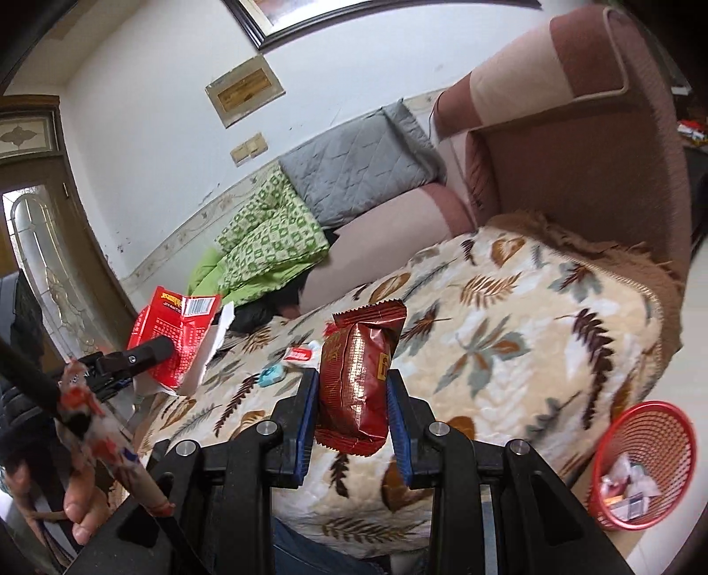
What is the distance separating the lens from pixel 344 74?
0.893 metres

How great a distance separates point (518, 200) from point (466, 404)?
2.463ft

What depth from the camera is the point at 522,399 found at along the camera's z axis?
0.288 meters

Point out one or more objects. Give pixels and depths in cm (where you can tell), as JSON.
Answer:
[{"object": "dark maroon foil wrapper", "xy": [360, 381], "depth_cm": 10.8}, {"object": "leaf-print blanket", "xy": [509, 319], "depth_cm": 41.3}, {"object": "red mesh bin", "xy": [644, 447]}]

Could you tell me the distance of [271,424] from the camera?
0.078m

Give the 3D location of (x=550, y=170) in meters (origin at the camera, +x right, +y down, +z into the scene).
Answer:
(0.537, -0.362, 0.506)

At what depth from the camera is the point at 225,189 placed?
1.086 metres

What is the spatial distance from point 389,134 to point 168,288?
1336 millimetres

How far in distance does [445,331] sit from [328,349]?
0.416 meters

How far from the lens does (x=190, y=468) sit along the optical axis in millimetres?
55

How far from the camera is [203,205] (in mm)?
1104

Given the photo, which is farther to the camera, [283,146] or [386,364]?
[283,146]

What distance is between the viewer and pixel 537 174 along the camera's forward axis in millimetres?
571

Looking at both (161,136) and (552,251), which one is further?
(161,136)

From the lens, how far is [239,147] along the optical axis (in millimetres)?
1012

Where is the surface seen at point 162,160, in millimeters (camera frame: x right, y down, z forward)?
(-948, -739, 986)

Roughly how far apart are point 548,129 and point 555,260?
0.347 metres
